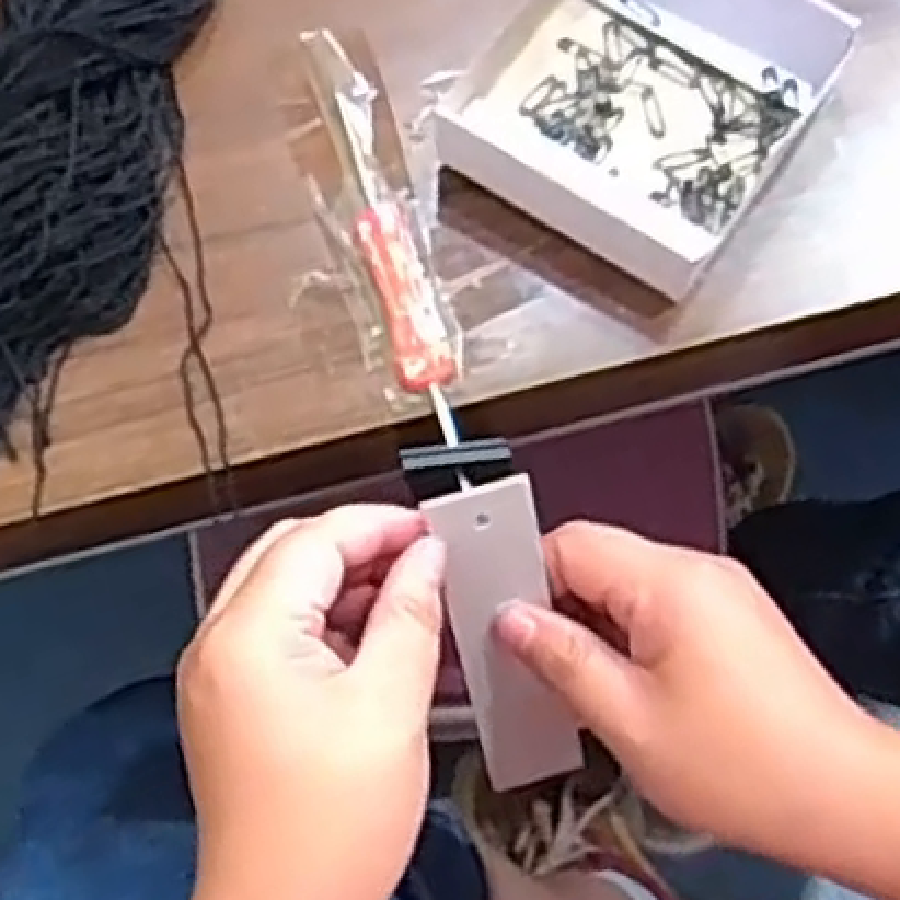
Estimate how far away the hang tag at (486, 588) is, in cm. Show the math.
Edges: (472, 488), (546, 781)
Real size ~ 9.5 cm
Size in pixels = sqrt((546 - 472)**2 + (781 - 488)**2) = 302 px
Focal length ~ 1330 px
Depth = focal length * real size / size in pixels = 1330 * 9.5 / 302 = 41.8 cm
